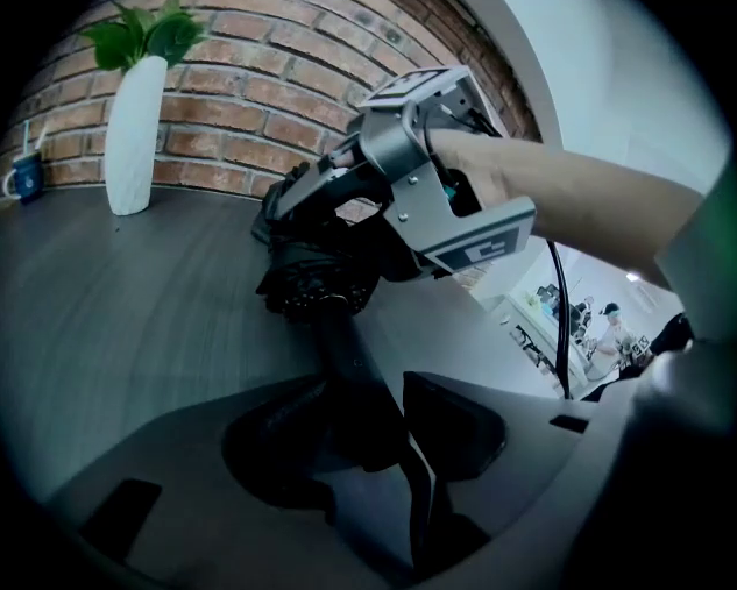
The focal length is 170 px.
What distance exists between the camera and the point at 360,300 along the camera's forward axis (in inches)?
5.71

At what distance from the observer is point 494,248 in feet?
0.265

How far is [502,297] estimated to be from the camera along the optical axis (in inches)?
34.14

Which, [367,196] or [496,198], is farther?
[367,196]

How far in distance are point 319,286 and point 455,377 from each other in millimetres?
179

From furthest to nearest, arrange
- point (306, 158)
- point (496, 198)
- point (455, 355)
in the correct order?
point (306, 158)
point (455, 355)
point (496, 198)

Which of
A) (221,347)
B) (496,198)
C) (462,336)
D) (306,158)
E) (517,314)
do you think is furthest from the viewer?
(517,314)

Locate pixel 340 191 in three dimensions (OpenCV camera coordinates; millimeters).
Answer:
(-20, -72, 111)

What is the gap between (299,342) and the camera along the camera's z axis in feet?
0.433

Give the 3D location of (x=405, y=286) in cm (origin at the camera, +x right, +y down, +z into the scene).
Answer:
(6.4, -1.4, 29.6)

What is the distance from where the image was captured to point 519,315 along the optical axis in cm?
75.9

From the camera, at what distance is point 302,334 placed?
13.8 centimetres

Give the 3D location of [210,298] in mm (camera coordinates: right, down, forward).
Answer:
(-134, 4, 119)

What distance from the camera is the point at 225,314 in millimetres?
118

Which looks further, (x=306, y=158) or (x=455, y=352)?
(x=306, y=158)

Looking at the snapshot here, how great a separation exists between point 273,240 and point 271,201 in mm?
82

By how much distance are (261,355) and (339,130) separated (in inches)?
16.29

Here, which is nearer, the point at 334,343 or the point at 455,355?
the point at 334,343

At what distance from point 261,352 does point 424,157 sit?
159 millimetres

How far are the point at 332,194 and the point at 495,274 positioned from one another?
3.794 ft

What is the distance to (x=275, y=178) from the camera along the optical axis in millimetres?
295

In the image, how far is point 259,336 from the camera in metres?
0.120

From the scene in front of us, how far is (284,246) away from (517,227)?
5.69 inches
